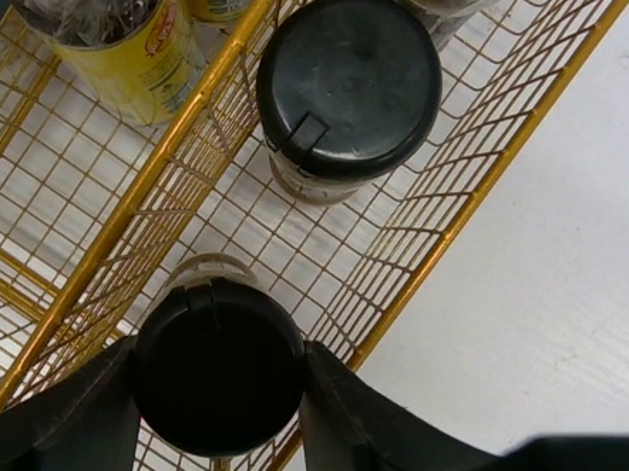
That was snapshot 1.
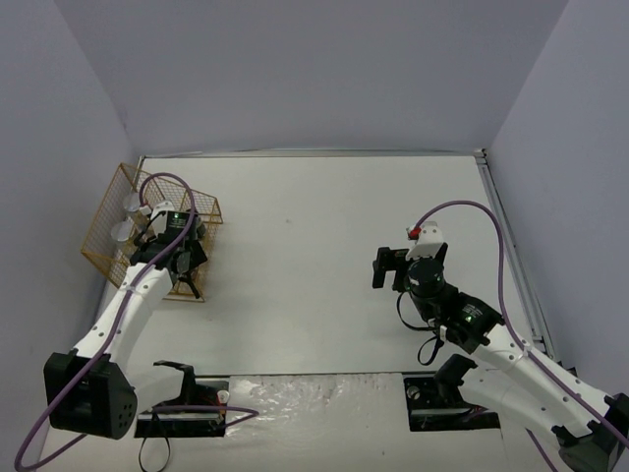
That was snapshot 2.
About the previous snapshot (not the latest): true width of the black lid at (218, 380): 4.1 cm.
